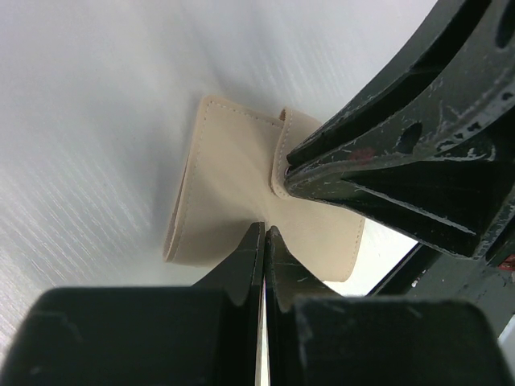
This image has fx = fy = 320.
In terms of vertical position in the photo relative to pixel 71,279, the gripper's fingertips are further up.
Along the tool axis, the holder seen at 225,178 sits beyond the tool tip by 1.5 centimetres.
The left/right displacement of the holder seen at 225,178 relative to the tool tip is 1.7 centimetres left.
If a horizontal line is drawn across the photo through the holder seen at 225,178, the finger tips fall below it.
